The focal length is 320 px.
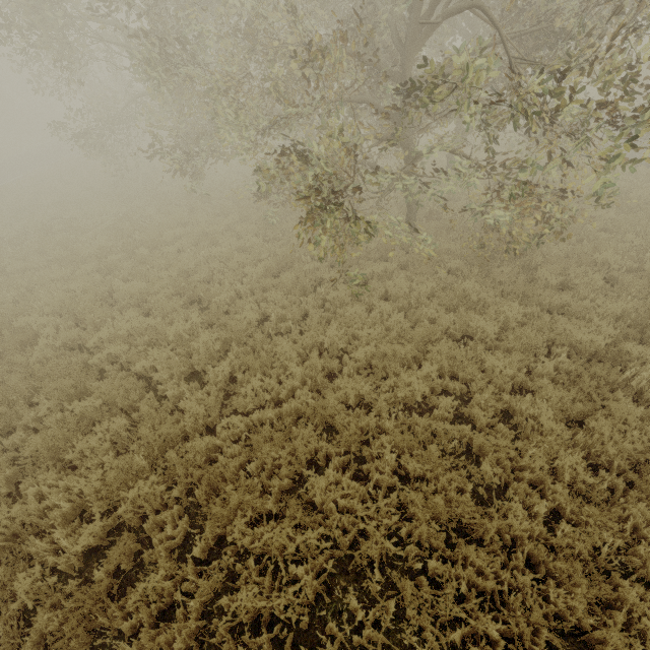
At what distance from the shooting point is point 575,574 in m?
3.66

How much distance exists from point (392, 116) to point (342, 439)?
784cm

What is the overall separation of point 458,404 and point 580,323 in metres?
3.25

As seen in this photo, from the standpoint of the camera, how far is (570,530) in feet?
13.4

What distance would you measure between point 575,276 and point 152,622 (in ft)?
33.6

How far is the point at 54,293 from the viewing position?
356 inches

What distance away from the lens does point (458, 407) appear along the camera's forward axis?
586 cm

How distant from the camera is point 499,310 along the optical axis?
22.7 feet

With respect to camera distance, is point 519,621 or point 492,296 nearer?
point 519,621

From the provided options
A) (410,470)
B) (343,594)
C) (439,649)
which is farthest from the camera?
(410,470)

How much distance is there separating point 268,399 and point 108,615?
3.34 metres

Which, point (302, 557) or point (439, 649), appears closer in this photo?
point (439, 649)

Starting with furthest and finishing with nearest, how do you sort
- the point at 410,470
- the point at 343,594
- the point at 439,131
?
the point at 439,131
the point at 410,470
the point at 343,594

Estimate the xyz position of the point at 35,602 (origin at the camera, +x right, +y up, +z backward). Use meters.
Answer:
(-3.58, -3.43, -4.01)

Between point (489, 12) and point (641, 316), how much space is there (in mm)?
6345

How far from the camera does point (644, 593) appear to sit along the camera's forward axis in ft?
11.7

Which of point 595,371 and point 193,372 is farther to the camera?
point 193,372

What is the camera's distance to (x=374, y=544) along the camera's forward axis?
160 inches

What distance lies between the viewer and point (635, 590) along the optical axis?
11.4ft

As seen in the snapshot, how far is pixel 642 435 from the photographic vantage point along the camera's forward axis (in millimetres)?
4574

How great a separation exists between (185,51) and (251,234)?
5225 millimetres

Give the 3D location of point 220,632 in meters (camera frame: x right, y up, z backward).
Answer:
(-1.15, -3.40, -3.59)

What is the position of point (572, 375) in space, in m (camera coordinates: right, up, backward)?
(4.54, -0.92, -5.96)
